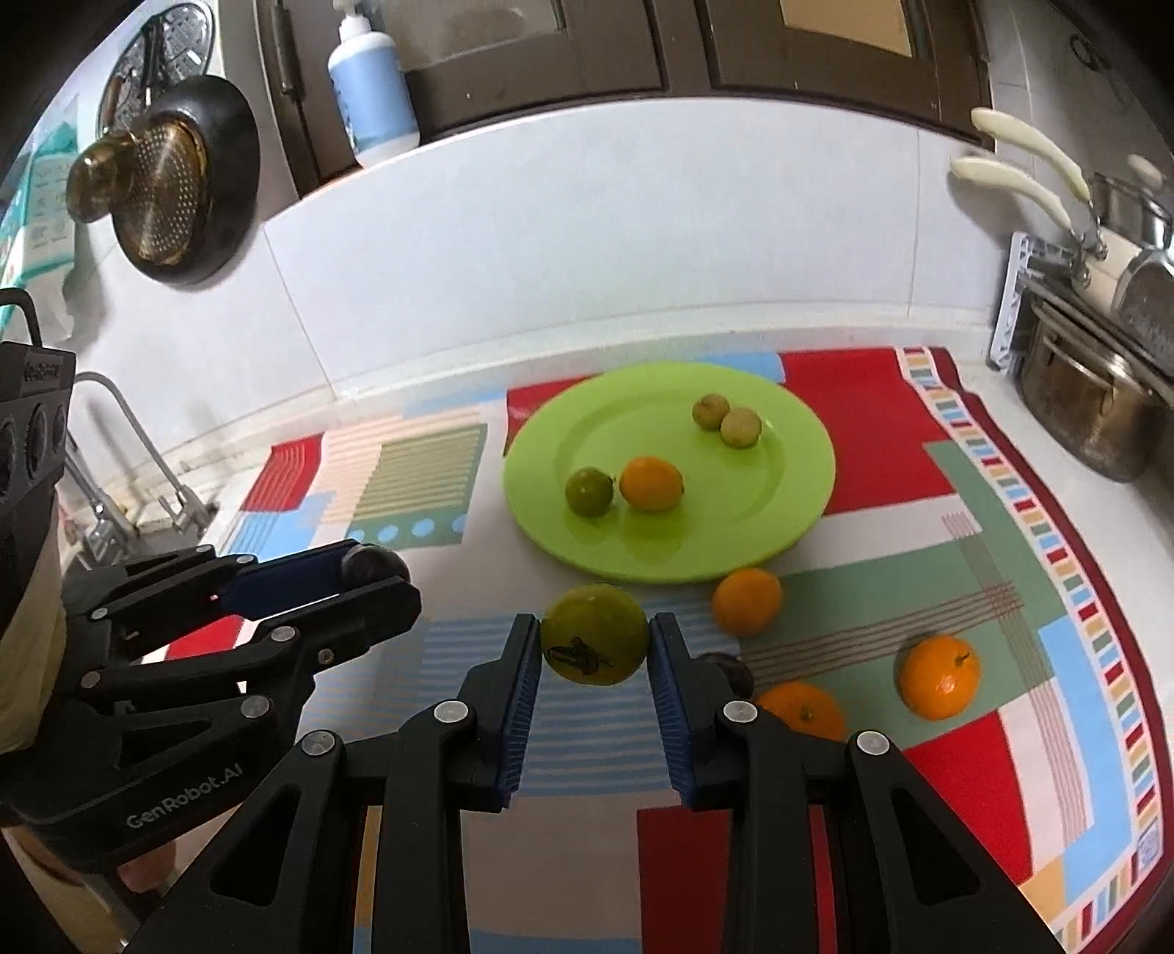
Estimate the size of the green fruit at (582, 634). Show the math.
True size ≈ 2.8 cm
Endpoints: (540, 634), (649, 634)
Size in the image = 649 − 540 = 109 px
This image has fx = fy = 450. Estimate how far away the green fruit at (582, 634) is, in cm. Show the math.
Depth = focal length × true size ÷ size in the image = 450 × 2.8 ÷ 109 = 11.6 cm
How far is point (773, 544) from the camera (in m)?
0.222
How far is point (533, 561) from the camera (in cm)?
26.7
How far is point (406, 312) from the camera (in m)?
0.350
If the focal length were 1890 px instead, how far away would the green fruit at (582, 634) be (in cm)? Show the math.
Depth = focal length × true size ÷ size in the image = 1890 × 2.8 ÷ 109 = 48.6 cm
